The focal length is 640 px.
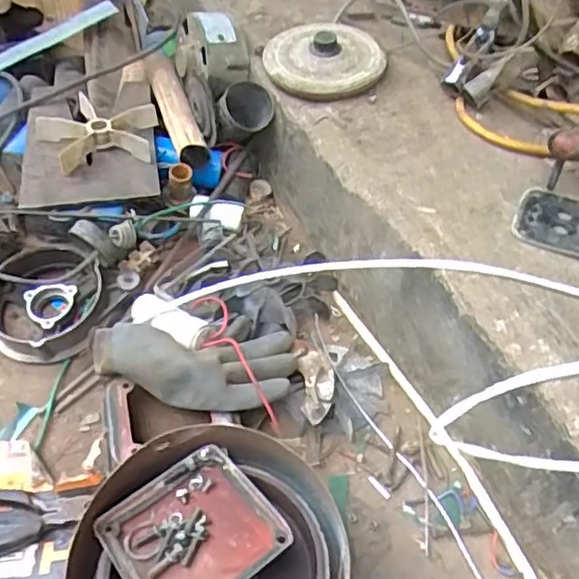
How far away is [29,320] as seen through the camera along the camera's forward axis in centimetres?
70.1

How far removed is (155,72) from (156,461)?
570 mm

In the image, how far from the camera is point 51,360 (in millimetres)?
666

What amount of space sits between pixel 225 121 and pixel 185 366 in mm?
353

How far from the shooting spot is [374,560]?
0.544 m

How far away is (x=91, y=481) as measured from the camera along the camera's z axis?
55.6 centimetres

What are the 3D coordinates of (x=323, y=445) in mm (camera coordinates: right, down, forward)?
(33, 150, 614)

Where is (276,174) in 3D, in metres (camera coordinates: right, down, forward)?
(-0.017, -0.149, 0.823)

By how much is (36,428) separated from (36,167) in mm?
307

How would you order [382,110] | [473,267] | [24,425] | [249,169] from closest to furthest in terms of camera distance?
1. [473,267]
2. [24,425]
3. [382,110]
4. [249,169]

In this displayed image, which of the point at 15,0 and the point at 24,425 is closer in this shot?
the point at 24,425

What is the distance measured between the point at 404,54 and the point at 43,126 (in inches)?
17.64

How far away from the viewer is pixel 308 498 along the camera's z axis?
0.521 metres

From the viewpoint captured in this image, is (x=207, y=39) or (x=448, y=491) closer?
(x=448, y=491)

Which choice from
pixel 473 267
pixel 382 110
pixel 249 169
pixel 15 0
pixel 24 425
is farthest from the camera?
pixel 15 0

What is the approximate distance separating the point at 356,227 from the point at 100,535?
1.223 feet

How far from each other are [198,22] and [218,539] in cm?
60.9

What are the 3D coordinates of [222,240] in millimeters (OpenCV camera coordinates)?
(-79, -59, 759)

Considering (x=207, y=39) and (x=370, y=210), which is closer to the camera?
(x=370, y=210)

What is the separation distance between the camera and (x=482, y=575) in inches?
21.43

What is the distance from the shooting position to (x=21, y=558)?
0.542 meters

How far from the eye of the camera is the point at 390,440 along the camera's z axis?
0.627 meters

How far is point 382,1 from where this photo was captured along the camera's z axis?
0.848 metres
